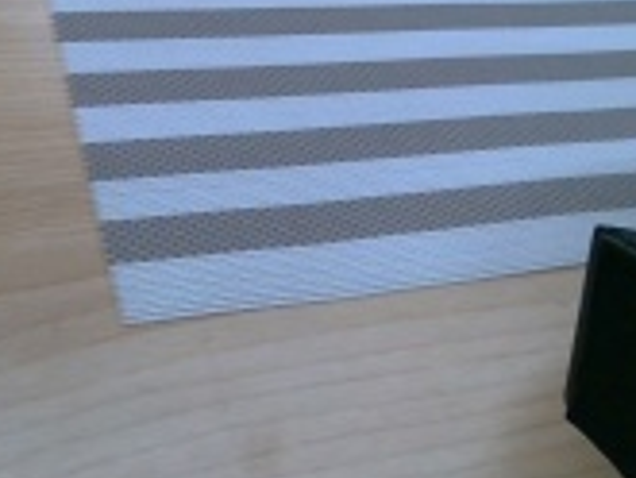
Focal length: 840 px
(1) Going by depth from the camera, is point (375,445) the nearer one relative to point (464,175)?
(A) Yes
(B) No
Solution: (A)
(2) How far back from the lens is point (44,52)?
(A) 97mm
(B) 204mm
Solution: (B)
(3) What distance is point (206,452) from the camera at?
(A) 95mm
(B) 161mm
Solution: (B)
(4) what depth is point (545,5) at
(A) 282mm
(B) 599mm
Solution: (A)
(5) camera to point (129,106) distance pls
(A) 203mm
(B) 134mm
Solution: (A)
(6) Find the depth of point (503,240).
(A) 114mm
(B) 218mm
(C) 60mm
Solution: (B)
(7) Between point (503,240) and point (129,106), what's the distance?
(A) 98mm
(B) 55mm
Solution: (A)
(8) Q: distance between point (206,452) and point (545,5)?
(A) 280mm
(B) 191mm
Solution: (B)
